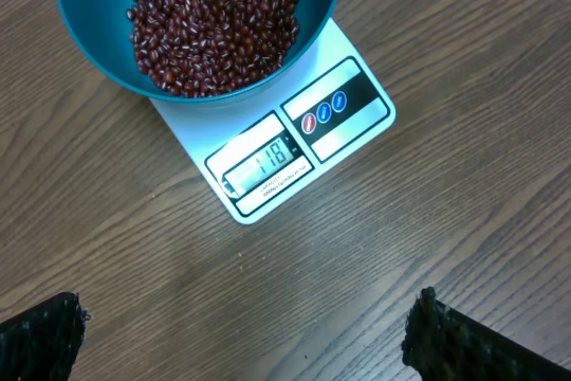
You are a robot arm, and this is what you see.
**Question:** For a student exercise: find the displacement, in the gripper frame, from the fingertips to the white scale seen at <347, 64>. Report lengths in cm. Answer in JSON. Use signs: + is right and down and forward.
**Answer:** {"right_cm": 7.4, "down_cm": -4.4, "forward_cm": 20.9}

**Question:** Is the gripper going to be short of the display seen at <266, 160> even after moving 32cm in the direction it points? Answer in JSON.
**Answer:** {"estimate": false}

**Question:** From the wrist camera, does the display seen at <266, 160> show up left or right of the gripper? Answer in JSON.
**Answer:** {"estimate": "right"}

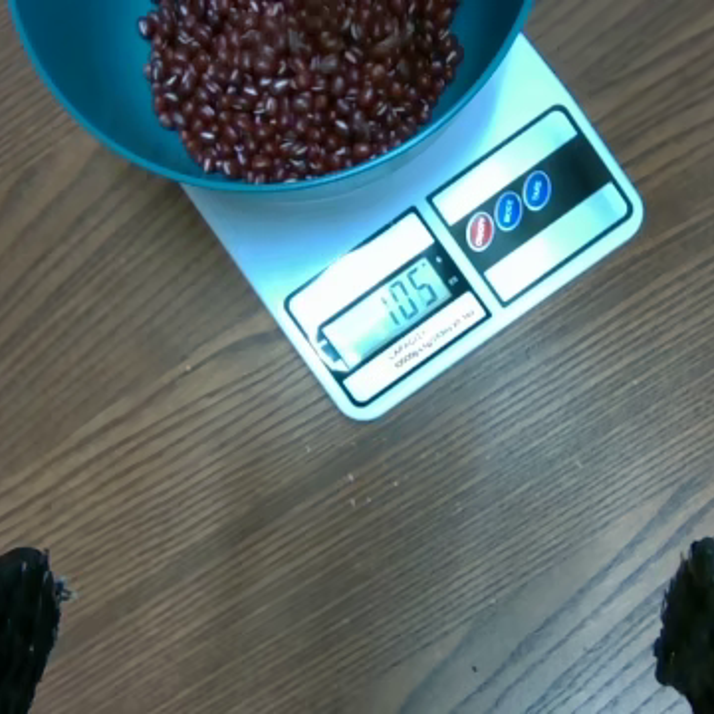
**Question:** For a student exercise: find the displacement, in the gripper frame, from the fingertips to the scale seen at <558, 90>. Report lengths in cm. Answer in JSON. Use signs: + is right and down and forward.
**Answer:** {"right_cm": 7.7, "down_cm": -5.5, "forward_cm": 21.6}

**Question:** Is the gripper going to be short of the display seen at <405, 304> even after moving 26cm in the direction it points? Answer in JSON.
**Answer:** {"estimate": false}

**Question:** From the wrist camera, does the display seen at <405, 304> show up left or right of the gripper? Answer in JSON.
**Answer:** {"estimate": "right"}

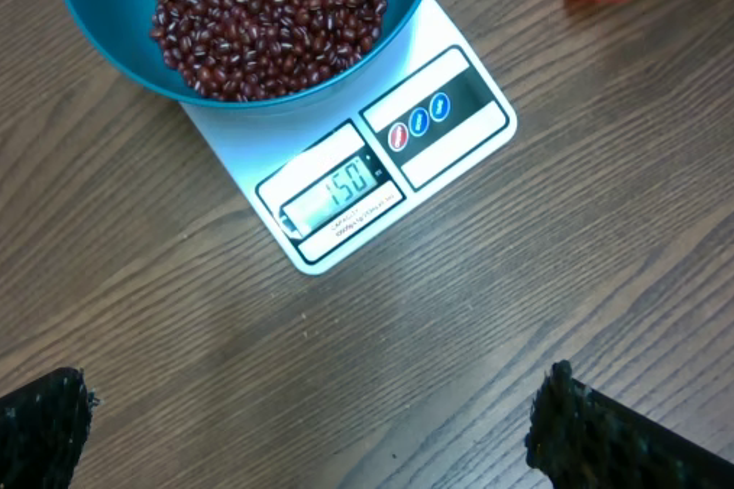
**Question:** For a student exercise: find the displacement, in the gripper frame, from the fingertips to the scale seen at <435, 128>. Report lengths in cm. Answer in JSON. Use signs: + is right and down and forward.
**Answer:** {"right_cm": 6.6, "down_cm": -0.7, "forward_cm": 19.4}

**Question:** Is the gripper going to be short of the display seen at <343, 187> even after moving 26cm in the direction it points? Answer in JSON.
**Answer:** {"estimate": false}

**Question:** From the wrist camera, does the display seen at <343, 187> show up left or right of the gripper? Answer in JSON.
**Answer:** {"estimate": "right"}

